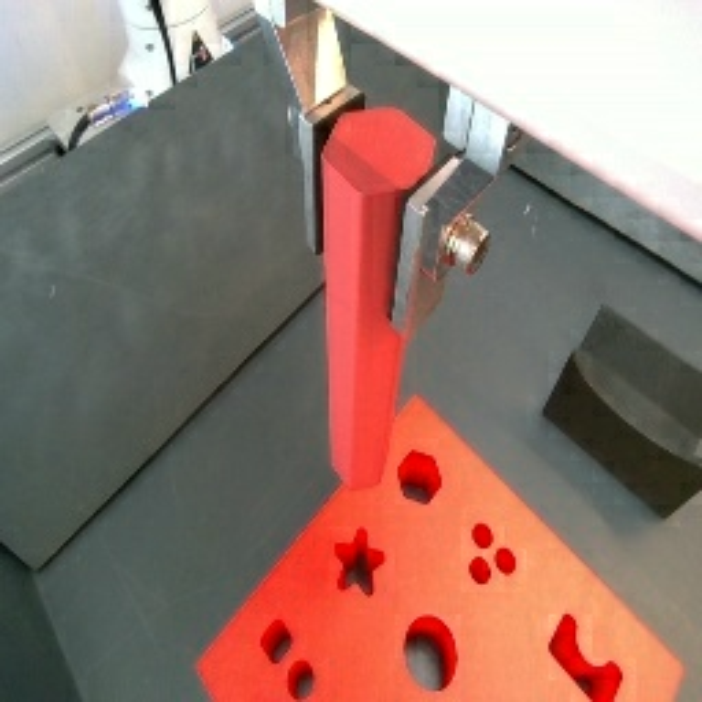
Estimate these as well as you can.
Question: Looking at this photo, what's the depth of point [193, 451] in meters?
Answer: I'd estimate 0.413 m.

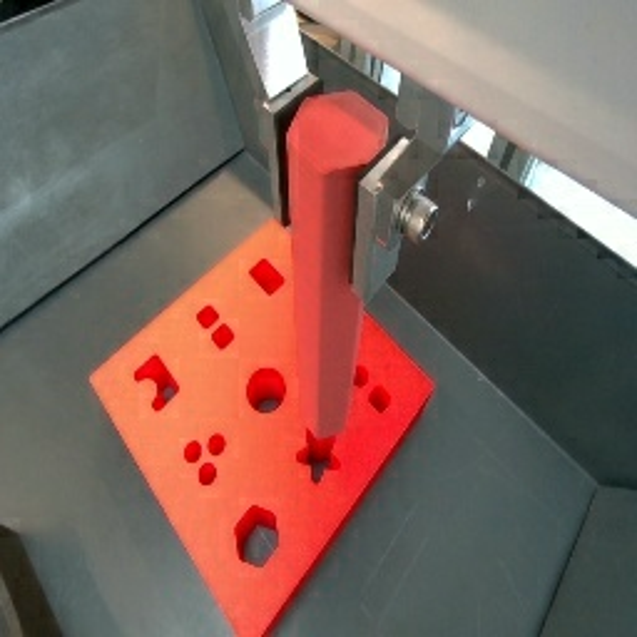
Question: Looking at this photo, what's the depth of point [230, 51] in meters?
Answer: I'd estimate 0.512 m.

